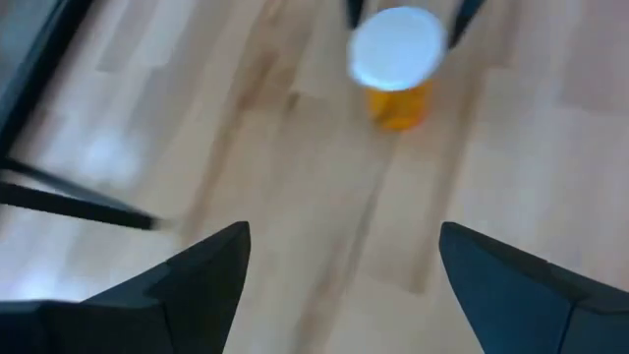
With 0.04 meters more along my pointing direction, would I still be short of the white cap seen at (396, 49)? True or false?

True.

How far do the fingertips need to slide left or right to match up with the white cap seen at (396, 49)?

Right by 0.029 meters.

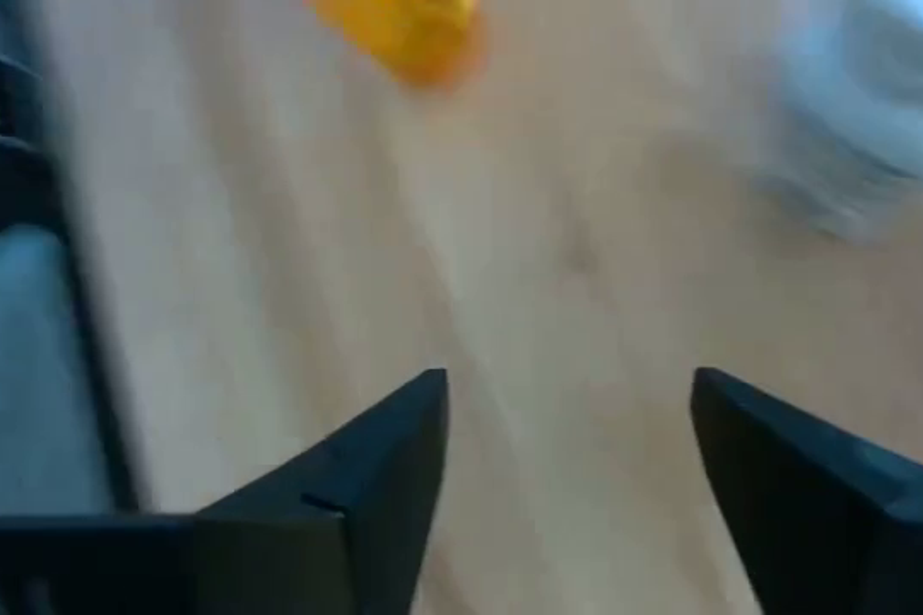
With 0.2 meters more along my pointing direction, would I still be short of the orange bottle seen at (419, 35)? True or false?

False.

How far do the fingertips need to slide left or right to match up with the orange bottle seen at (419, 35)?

Left by 0.047 meters.

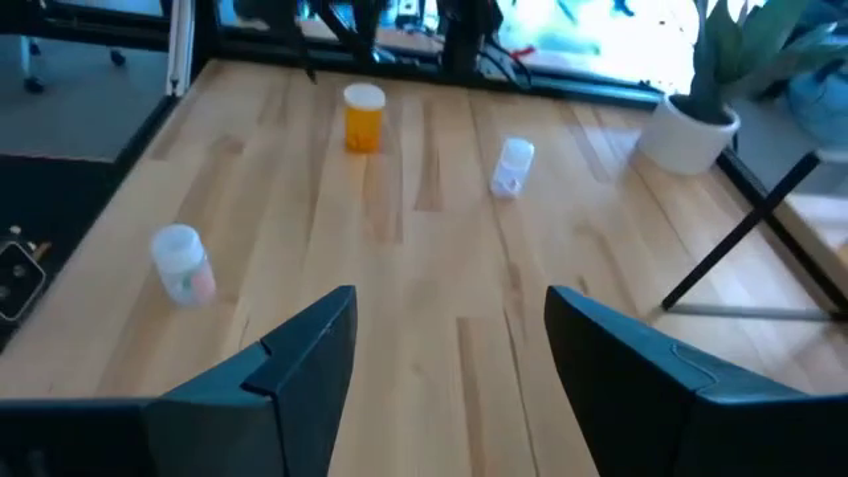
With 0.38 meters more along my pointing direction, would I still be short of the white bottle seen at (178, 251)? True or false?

False.

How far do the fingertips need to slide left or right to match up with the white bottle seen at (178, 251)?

Left by 0.181 meters.

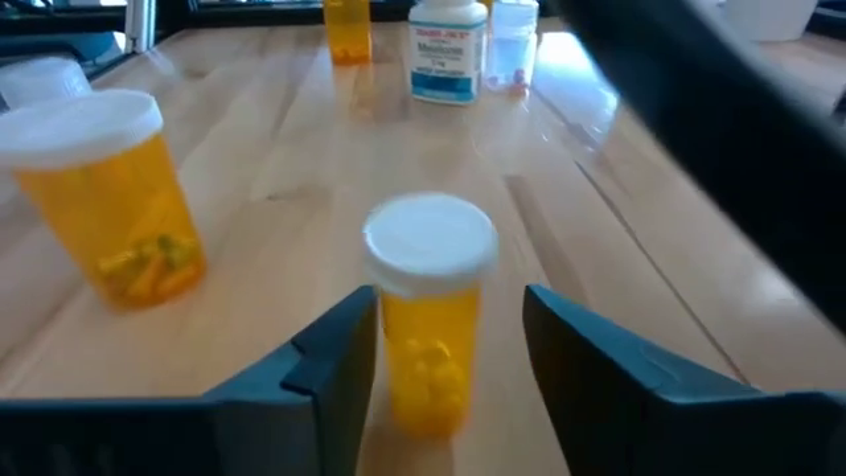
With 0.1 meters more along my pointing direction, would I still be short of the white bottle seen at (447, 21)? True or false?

True.

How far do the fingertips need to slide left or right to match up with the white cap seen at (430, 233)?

Left by 0.010 meters.

